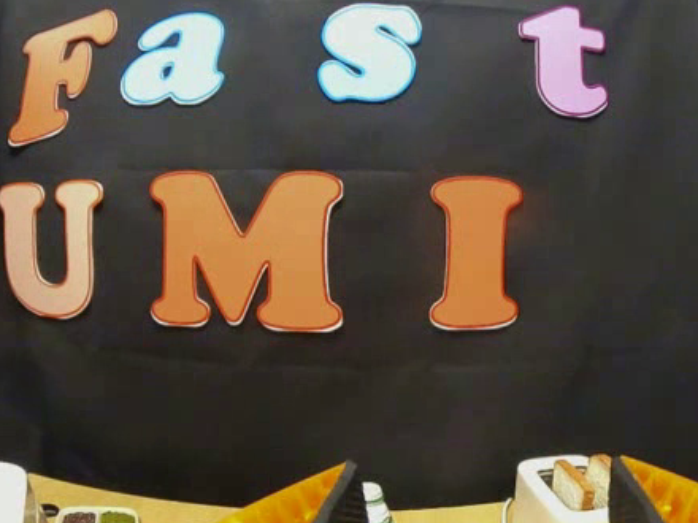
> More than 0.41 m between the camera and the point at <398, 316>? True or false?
true
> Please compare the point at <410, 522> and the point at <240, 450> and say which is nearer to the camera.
the point at <410, 522>
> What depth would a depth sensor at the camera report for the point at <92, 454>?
roughly 0.917 m
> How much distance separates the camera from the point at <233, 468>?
roughly 0.912 m
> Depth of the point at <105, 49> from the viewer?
roughly 0.888 m
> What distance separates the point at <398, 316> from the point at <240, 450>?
roughly 0.437 m
